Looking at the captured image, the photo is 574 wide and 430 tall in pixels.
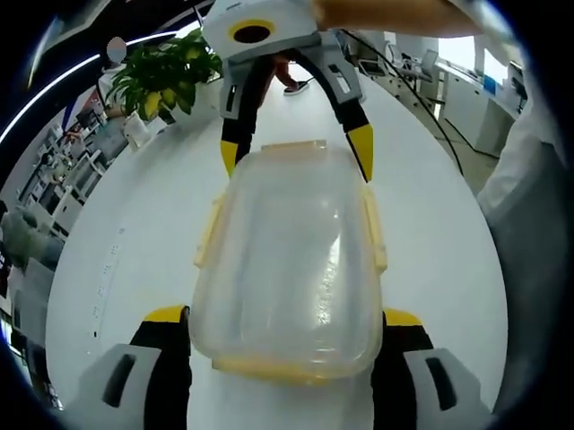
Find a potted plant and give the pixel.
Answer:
(166, 67)

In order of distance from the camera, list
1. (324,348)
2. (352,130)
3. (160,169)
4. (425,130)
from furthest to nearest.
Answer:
(160,169)
(425,130)
(352,130)
(324,348)

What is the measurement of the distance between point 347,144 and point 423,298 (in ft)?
0.793

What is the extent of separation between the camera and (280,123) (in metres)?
0.354

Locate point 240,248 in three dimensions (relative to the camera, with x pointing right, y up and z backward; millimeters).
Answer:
(-25, -15, -106)

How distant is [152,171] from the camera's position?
37.6cm

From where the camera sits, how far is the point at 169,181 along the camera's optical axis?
320 millimetres

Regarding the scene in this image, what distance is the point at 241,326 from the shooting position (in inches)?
3.27

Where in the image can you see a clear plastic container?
[291, 260]

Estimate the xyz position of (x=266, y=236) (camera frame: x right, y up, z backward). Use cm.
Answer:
(-1.0, -0.8, -10.7)

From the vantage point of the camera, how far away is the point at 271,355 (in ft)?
0.239

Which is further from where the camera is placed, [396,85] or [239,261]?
[396,85]

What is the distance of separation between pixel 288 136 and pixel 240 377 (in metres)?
0.352

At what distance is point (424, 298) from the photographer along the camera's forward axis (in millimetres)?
130

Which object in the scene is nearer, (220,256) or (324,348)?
(324,348)

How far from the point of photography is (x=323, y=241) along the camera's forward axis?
100mm

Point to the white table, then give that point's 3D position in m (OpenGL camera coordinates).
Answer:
(126, 233), at (-0.301, -0.022, -0.267)

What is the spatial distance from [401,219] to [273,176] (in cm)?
14.8

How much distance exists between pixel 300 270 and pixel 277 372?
5.3cm

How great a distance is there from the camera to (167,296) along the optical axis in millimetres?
182
